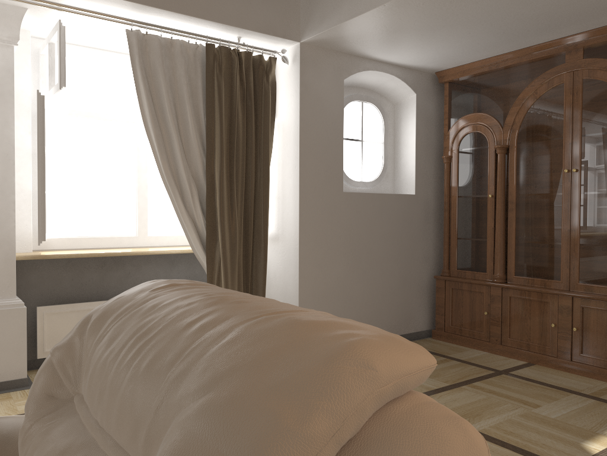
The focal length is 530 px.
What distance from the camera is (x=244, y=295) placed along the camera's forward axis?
3.84 feet

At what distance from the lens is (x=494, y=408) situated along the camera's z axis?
2928 millimetres

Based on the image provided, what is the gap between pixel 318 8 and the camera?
11.8 feet

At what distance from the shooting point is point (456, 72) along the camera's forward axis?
4364 mm

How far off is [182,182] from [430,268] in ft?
7.68

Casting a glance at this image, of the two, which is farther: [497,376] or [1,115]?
[497,376]

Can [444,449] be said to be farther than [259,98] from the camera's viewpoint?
No

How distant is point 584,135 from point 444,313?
1775mm

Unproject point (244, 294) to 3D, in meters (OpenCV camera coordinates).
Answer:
(-0.14, 0.15, 1.22)

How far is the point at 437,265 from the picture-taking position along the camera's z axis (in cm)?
469

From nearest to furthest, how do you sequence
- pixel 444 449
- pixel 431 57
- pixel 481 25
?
1. pixel 444 449
2. pixel 481 25
3. pixel 431 57

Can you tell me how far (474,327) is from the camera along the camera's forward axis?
4252 millimetres

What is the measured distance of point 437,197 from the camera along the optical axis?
15.3 ft

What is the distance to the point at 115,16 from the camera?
3110 mm

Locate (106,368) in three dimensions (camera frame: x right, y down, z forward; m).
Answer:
(-0.39, 0.28, 1.04)

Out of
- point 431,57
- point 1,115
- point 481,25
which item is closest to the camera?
point 1,115

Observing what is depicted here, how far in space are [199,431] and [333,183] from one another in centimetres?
336

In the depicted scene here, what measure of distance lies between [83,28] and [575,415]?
381 cm

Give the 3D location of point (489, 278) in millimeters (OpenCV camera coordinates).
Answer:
(1477, 402, 4166)

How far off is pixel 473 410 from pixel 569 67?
2412 mm

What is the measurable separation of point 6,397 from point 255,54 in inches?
113

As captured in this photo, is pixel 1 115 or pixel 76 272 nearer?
pixel 1 115

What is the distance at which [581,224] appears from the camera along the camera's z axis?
3585mm
